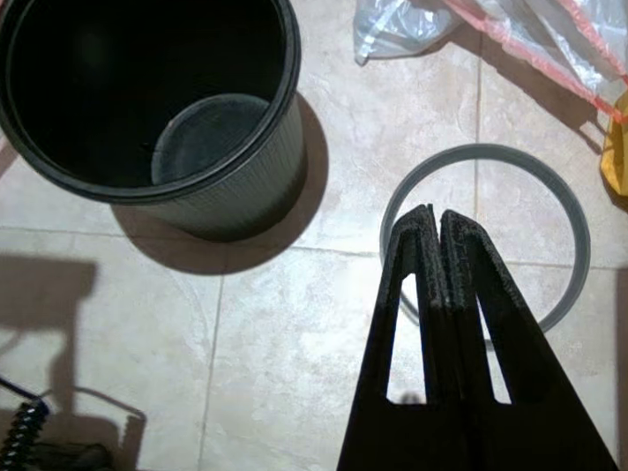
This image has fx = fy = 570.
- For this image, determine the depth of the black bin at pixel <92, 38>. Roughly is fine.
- That's 58 centimeters.
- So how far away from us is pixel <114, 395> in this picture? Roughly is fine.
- I'd say 69 centimeters.
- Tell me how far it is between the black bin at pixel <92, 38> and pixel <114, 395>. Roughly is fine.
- It's about 39 centimeters.
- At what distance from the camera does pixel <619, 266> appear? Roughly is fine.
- The camera is 66 centimeters from pixel <619, 266>.
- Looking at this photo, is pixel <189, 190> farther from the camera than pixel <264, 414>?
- no
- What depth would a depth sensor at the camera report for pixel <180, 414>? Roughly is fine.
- Approximately 68 centimeters.
